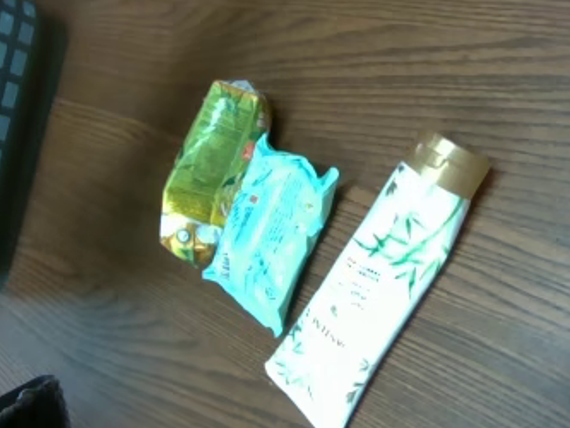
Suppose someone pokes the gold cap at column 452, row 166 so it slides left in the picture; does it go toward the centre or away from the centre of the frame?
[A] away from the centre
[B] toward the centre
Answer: [B]
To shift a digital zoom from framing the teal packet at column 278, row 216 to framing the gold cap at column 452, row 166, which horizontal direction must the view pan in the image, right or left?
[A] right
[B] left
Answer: [A]
